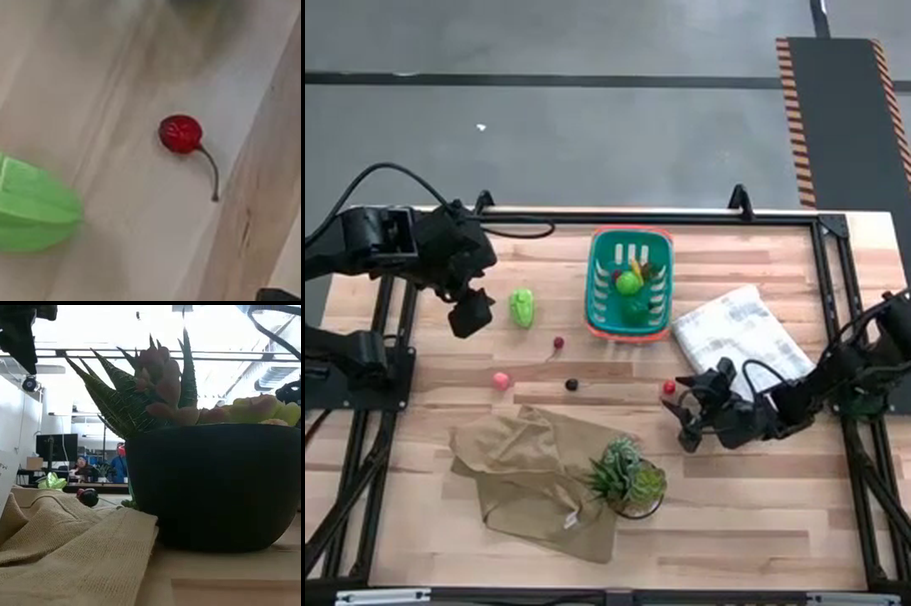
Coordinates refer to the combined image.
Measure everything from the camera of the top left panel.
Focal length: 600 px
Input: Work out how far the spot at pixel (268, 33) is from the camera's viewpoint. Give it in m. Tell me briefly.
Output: Around 0.365 m.
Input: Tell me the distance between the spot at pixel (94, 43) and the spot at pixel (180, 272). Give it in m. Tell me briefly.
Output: Close to 0.141 m.
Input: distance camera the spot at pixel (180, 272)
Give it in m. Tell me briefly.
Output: Approximately 0.331 m.
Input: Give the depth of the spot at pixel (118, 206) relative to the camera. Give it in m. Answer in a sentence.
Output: I'd say 0.334 m.
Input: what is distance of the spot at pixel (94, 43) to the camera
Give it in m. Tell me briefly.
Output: Somewhere near 0.352 m.
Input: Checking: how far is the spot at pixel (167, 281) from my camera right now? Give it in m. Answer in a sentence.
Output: The spot at pixel (167, 281) sits about 0.329 m away.
